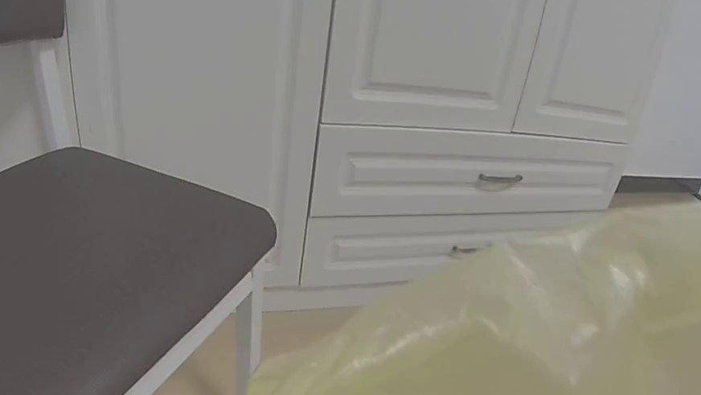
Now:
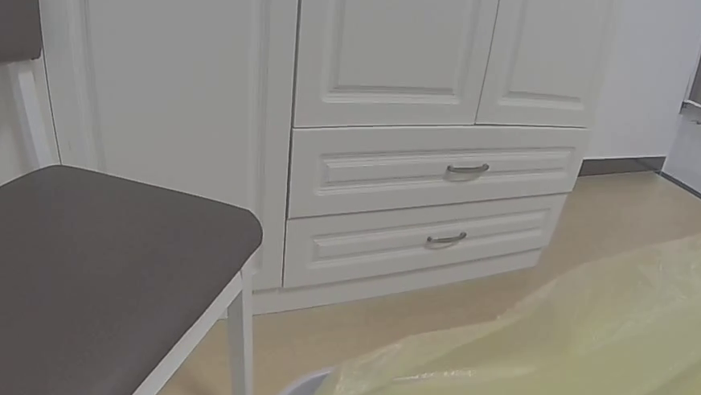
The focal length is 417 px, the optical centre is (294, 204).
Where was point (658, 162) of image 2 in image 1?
[696, 184]
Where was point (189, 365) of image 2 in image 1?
[195, 360]
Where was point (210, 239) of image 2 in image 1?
[222, 234]
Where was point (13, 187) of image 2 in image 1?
[28, 166]
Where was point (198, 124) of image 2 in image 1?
[222, 113]
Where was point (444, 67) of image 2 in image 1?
[483, 69]
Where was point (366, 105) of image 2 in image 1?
[398, 105]
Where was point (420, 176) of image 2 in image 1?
[450, 182]
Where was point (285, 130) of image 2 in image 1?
[312, 125]
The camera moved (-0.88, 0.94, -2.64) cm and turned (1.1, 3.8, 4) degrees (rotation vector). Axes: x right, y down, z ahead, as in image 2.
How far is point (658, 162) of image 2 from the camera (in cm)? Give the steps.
Same point in image 1: (696, 184)
Lens distortion: too large to triangulate
Estimated depth ≈ 198.3 cm
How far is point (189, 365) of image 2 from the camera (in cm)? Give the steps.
Same point in image 1: (195, 360)
Lens distortion: too large to triangulate
Estimated depth ≈ 79.3 cm
